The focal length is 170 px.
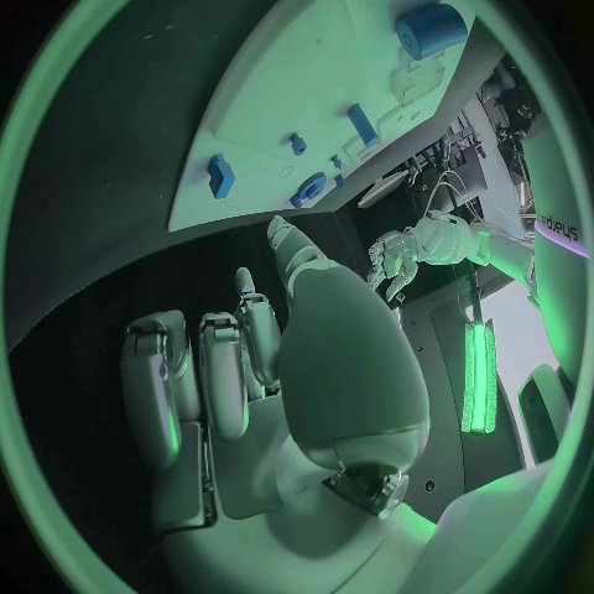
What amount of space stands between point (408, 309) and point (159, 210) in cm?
320.9

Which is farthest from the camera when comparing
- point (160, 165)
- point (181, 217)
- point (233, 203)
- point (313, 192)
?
point (313, 192)

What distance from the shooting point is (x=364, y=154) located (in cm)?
26.7

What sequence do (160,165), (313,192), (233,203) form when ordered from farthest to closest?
1. (313,192)
2. (233,203)
3. (160,165)

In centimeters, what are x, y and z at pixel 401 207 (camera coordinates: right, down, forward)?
(168.6, -111.8, 211.7)

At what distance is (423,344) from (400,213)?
1601 mm

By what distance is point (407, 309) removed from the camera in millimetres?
2513

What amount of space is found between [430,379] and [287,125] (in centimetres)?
198.6

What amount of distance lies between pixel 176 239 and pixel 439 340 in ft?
7.889

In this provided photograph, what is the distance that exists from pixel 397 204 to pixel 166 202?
289.2 centimetres

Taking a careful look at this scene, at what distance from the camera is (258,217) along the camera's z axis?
314 millimetres

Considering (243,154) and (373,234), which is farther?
(373,234)

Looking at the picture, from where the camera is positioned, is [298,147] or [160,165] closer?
[160,165]

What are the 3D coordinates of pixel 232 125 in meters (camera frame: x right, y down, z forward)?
(-0.041, -0.092, 0.085)

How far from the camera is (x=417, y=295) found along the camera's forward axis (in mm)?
2568

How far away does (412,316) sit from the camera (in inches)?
90.03

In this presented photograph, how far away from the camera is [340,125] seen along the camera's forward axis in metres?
0.151

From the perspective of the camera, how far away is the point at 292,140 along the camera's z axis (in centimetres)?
13.0

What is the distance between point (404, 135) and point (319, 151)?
0.285m

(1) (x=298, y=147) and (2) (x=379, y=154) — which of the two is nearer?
(1) (x=298, y=147)

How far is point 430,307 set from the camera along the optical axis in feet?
6.955

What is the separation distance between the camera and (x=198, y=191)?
13.9 cm

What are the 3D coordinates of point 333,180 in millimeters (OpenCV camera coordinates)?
(96, -220, 348)
